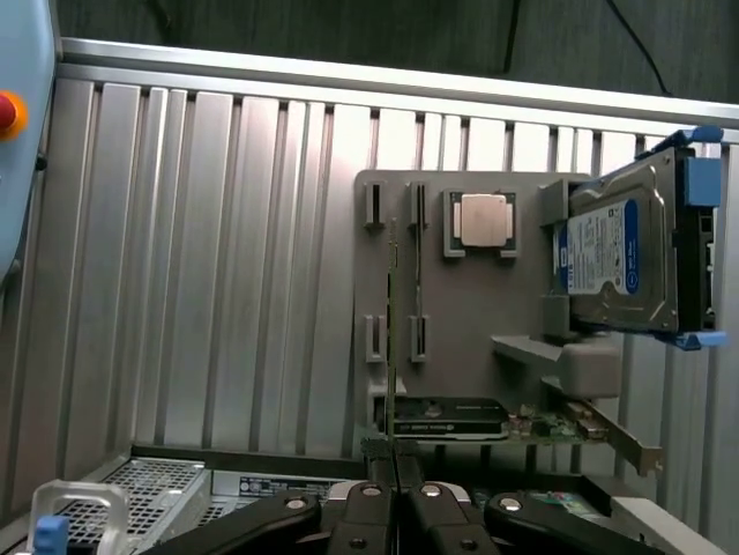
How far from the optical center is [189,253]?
0.38 meters

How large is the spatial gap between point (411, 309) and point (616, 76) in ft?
4.27

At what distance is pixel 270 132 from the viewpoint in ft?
1.28

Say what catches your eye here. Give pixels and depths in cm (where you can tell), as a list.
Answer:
- ram (393,335)
- blue-white label (618,248): 29.1 cm
- square silver processor (484,221): 37.5 cm

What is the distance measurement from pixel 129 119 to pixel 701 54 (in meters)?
1.60

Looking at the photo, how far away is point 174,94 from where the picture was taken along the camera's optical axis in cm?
38.9

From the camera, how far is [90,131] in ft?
1.27

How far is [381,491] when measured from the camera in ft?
0.36

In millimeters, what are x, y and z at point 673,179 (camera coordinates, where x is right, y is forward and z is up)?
(166, 244, 56)

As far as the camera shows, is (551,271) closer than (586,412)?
No

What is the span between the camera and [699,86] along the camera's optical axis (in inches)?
51.83

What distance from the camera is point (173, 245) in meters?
0.38

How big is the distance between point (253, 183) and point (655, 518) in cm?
39.2

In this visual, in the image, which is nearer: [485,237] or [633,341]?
[485,237]

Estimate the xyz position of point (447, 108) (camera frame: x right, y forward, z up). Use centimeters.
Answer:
(6.9, 39.9, 15.4)

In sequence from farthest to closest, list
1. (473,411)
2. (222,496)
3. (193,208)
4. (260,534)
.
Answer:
(193,208) > (222,496) > (473,411) > (260,534)

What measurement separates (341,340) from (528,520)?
297mm

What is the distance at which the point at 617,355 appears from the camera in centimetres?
25.1
